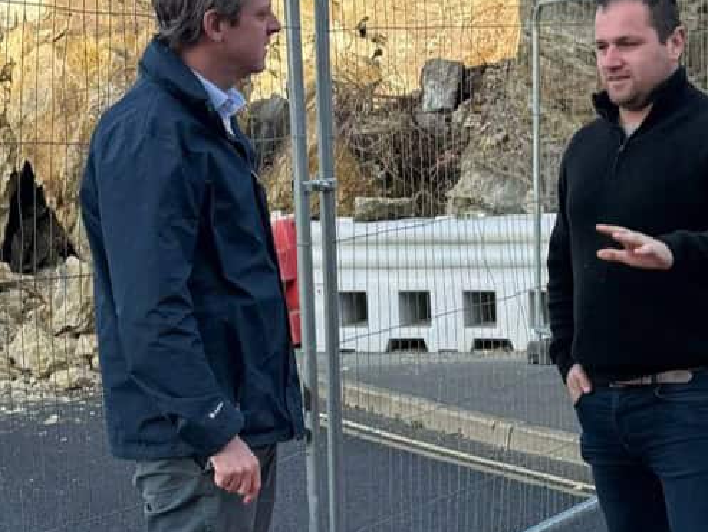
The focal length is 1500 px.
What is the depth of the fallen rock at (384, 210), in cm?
593.4
